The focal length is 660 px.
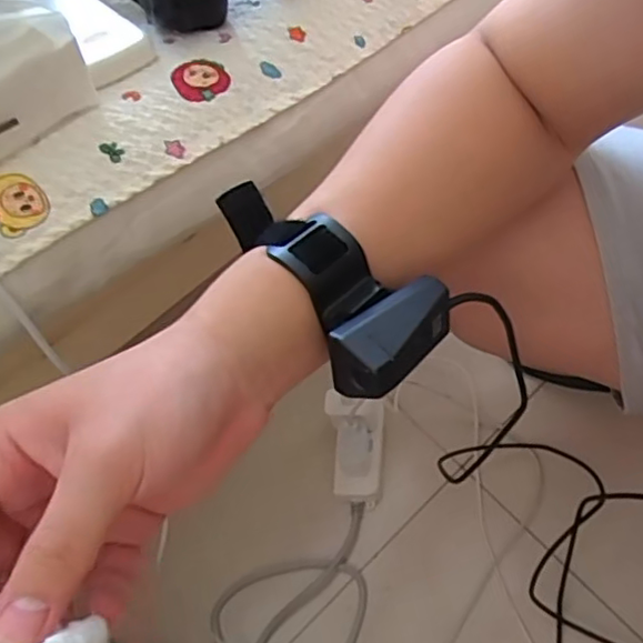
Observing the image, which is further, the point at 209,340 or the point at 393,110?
the point at 393,110

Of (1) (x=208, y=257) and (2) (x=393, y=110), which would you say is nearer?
(2) (x=393, y=110)

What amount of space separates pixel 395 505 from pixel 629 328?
0.412 meters

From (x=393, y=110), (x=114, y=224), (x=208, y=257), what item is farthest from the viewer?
(x=208, y=257)

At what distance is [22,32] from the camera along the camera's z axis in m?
0.376

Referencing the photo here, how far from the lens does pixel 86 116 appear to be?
0.418 metres

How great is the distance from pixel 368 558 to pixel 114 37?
0.580 metres

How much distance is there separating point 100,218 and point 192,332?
0.151 meters

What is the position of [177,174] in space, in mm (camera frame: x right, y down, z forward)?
(-84, -90, 419)

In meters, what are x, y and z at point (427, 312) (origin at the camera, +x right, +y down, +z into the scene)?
(0.052, -0.004, 0.309)

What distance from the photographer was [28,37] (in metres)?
0.379

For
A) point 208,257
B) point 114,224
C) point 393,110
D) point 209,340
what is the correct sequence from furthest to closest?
point 208,257 > point 114,224 > point 393,110 > point 209,340

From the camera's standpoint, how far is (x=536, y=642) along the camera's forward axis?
670 mm

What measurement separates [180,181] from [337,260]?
157mm

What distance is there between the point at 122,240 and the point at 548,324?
27.8 centimetres

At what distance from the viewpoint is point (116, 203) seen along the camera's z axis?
40.6cm

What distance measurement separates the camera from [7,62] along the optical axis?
37.4 cm

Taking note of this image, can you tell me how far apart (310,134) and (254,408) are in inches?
9.17

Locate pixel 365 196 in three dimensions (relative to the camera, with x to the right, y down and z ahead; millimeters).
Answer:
(25, -63, 329)

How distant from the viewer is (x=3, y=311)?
0.404 m

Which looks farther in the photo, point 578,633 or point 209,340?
point 578,633

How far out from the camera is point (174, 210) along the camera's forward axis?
0.429 metres

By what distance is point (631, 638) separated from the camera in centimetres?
63.5
